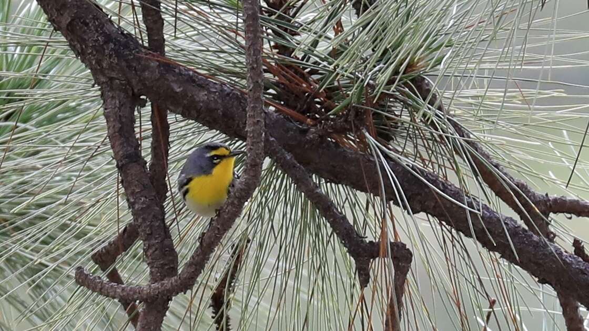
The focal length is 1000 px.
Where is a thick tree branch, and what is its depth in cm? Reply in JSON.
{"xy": [139, 195], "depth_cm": 76.7}
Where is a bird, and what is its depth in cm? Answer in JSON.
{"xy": [207, 178], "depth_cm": 98.5}
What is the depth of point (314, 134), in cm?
84.2
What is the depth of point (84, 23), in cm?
79.2
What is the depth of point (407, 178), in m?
0.872
